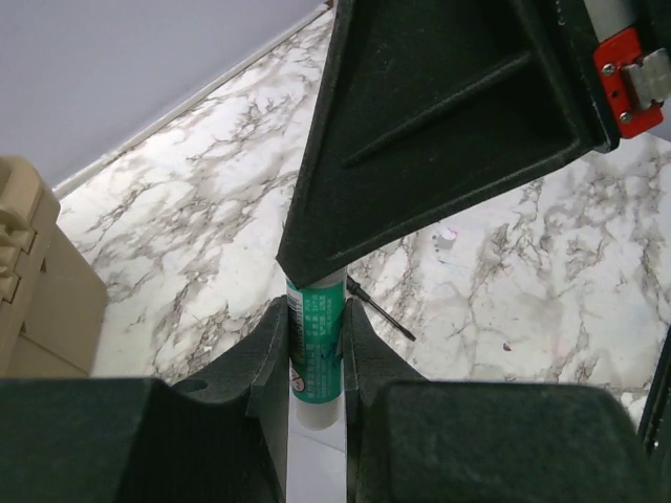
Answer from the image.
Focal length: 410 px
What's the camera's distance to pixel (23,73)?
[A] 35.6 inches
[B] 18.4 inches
B
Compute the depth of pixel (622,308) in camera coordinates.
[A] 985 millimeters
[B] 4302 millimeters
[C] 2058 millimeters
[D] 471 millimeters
D
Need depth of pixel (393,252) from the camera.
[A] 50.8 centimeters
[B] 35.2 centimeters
A
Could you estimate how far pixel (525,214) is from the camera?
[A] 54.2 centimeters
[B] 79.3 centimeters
A
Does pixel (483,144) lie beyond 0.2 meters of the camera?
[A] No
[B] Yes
A
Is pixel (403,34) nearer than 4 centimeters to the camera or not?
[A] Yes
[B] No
B
